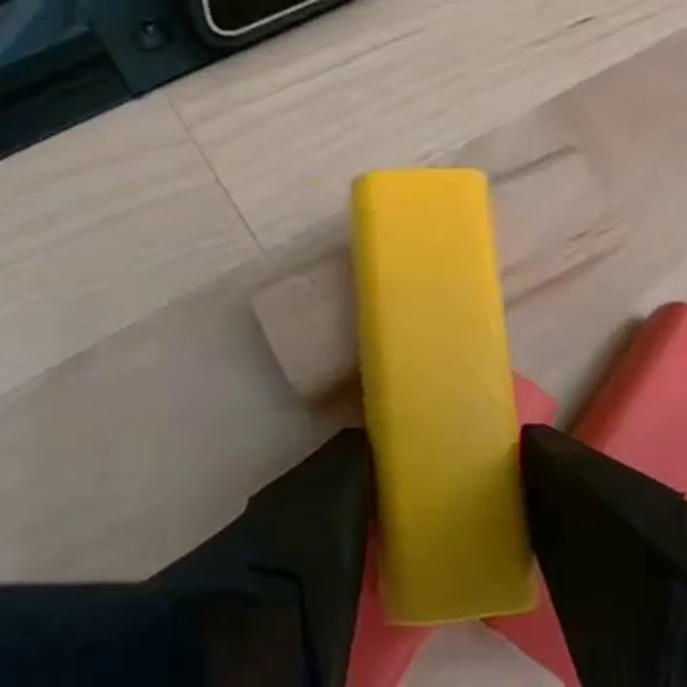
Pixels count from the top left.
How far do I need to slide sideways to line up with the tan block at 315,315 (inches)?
left: 0.9 in
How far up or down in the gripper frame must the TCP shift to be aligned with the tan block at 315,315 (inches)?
up: 0.9 in
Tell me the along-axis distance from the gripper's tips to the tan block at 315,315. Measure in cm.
1.0 cm
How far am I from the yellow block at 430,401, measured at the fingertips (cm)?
1.6 cm
